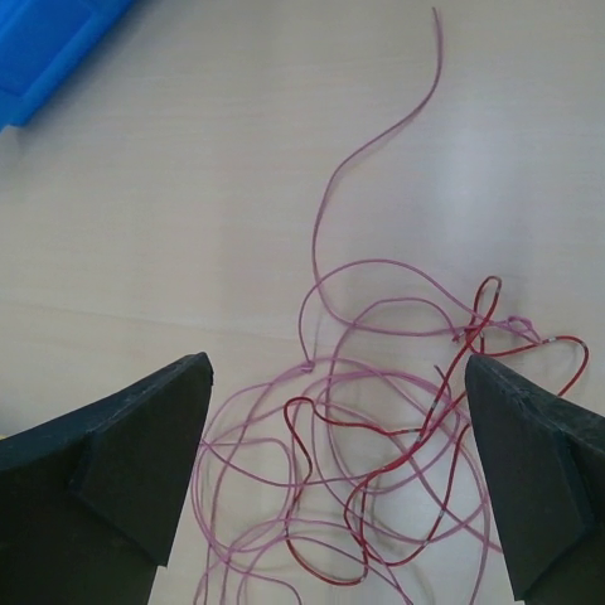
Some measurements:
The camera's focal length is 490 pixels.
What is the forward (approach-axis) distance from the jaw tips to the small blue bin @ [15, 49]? In the pointing direction, the distance still to close between the jaws and the small blue bin @ [15, 49] is 0.180 meters.
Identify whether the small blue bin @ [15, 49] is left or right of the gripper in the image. Aligning the TCP with the small blue bin @ [15, 49] requires a shift to the left.
